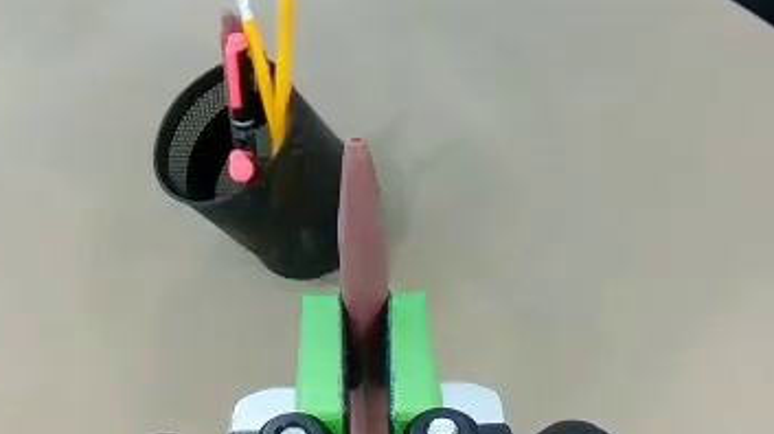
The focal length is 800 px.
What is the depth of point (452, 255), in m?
0.406
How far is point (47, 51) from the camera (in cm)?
68.0
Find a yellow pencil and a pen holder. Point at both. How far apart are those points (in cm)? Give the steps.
Yellow pencil: pixel (283, 101), depth ≈ 37.6 cm
Pen holder: pixel (279, 213), depth ≈ 38.6 cm
Gap in the image plane ≈ 5.4 cm
Depth gap = 38.6 − 37.6 = 1.0 cm
Distance = √(gap in the image plane² + depth gap²) = √(5.4² + 1.0²) = 5.5 cm
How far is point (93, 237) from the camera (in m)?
0.530
